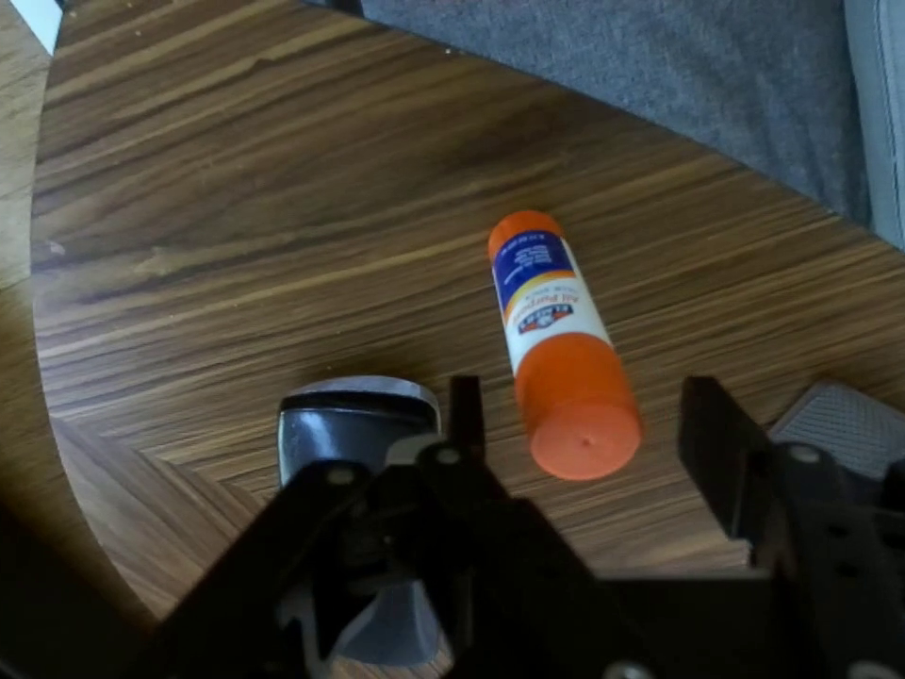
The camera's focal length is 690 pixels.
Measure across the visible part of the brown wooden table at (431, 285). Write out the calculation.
Real span ≈ 31.2 cm
Edges: (34, 315), (896, 250)
Span in the image = sqrt((896 - 34)^2 + (315 - 250)^2) = 864 px
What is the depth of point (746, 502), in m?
0.133
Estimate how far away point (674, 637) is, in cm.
8.5
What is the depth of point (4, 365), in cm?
127.0
